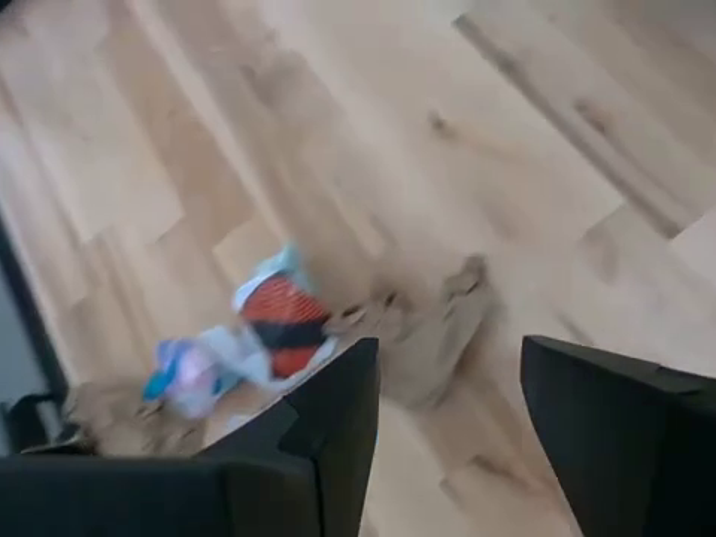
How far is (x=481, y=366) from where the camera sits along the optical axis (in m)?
0.263

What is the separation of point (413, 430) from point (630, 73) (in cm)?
24.2

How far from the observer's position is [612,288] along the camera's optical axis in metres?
0.248

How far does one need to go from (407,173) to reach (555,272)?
109mm

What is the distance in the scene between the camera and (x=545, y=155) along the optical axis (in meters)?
0.276

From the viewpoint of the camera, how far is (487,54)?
0.303 meters

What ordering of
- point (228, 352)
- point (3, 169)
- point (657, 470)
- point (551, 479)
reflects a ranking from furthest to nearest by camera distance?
point (3, 169), point (228, 352), point (551, 479), point (657, 470)

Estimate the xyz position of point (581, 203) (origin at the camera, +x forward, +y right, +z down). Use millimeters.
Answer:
(263, 127, -37)

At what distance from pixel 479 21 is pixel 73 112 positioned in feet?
1.098

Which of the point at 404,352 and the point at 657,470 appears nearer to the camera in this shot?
the point at 657,470

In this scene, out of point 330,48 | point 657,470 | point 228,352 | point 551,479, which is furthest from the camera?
point 330,48

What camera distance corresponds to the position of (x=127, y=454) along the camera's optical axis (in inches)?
11.50

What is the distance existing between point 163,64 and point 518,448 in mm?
382

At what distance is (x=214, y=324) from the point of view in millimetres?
330

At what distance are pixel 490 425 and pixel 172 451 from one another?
191mm

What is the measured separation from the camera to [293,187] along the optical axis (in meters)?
0.332

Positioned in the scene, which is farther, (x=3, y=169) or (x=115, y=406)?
(x=3, y=169)

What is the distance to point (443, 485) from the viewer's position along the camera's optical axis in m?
0.257

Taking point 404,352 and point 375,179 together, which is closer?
point 404,352

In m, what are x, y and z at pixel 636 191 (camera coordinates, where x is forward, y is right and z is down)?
(0.254, 0.154, -0.043)

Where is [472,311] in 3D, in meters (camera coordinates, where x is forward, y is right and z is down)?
(0.248, 0.060, 0.022)

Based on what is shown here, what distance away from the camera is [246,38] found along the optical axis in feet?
1.233

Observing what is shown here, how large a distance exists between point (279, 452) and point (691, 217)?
0.877 feet
